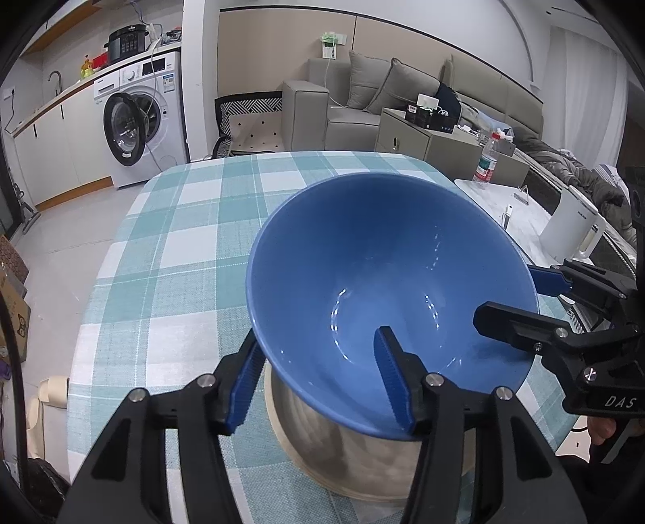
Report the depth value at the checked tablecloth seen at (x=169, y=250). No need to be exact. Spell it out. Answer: Eleven inches
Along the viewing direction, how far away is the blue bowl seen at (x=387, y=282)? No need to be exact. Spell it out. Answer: Seven inches
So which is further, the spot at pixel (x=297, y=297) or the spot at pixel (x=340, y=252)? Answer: The spot at pixel (x=340, y=252)
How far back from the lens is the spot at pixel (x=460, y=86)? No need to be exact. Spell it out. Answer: Sixty inches
